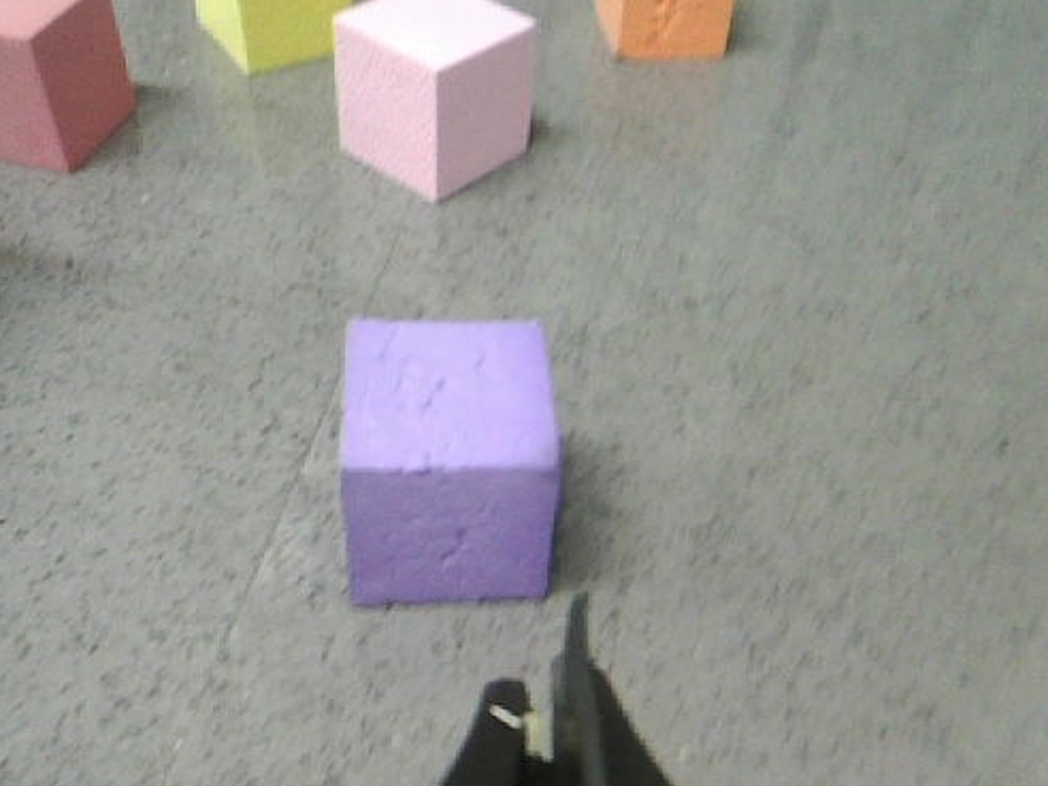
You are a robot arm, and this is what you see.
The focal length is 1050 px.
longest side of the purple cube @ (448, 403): 8 cm
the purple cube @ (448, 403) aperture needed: 6 cm
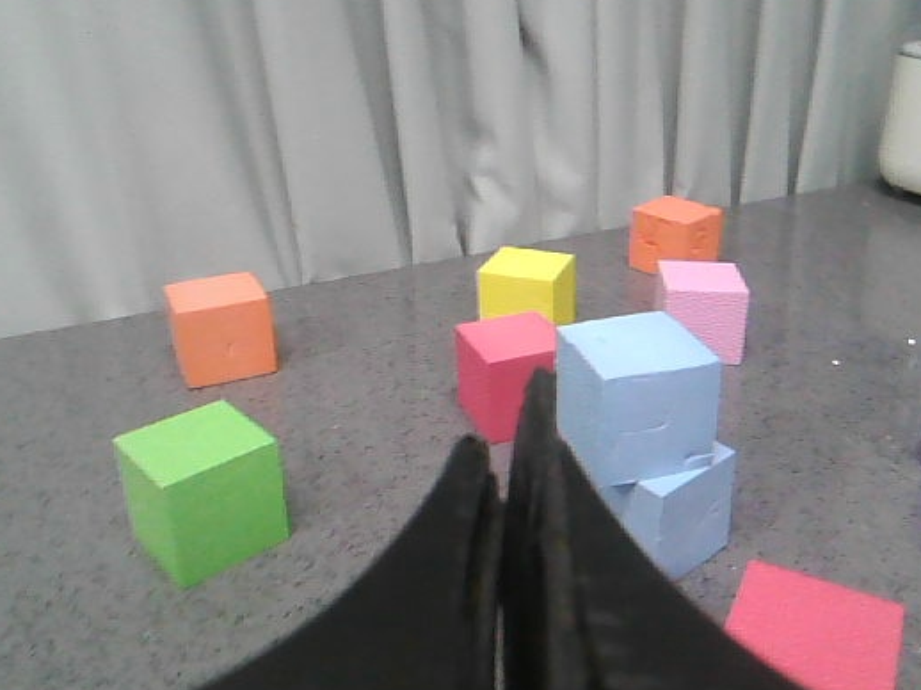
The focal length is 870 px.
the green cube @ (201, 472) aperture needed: 8 cm
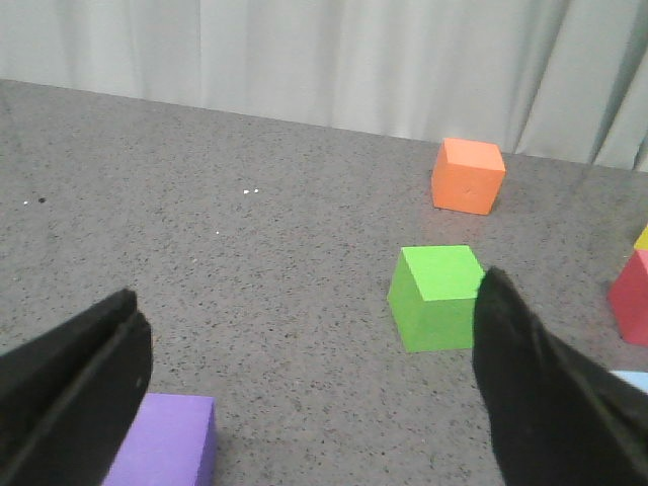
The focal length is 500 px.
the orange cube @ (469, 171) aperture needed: 8 cm
